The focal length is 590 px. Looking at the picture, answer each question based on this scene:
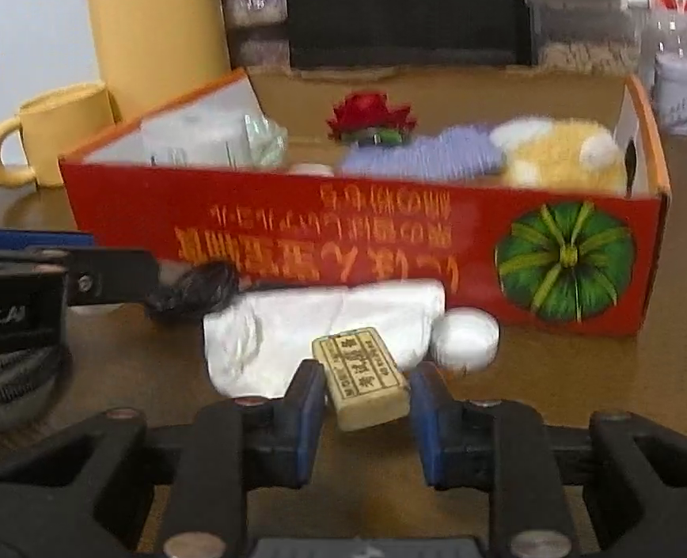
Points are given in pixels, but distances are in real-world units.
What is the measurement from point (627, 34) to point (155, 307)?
46.3 cm

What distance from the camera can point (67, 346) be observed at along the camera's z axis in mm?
283

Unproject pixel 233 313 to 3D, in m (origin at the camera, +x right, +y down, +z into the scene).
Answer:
(-0.052, 0.016, 0.273)

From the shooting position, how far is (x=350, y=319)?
0.245m

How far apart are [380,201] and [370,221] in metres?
0.012

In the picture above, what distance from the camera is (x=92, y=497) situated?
2.61 inches

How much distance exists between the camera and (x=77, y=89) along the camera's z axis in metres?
0.542

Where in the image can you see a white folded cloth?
(325, 328)

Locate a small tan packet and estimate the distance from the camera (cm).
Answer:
(365, 375), 14.7 cm

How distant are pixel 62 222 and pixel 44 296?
34.8cm

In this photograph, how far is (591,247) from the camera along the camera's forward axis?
0.732 ft

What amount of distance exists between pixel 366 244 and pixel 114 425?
0.617 ft

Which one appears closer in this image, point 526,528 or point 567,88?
point 526,528

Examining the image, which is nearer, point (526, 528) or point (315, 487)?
point (526, 528)

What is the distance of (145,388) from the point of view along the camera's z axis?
0.251 metres

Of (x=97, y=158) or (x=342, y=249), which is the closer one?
(x=342, y=249)

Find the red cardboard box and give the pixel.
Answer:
(373,248)

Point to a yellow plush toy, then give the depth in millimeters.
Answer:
(567, 161), 281 millimeters

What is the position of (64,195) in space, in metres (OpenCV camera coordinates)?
(-0.250, -0.071, 0.484)

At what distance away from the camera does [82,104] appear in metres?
0.482

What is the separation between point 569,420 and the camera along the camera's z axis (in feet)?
0.680
